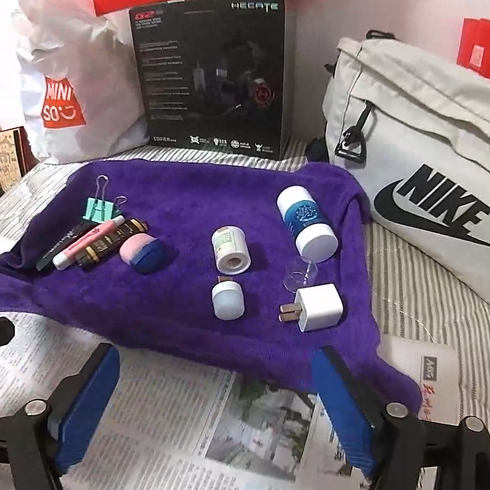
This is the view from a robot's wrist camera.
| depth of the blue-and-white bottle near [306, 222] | 24.8 centimeters |
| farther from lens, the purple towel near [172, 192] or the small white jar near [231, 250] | The purple towel |
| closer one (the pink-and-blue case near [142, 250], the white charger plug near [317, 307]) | The white charger plug |
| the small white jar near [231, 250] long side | 4.2 centimeters |
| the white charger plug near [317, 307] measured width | 3.2 centimeters |
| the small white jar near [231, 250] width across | 2.7 centimeters |
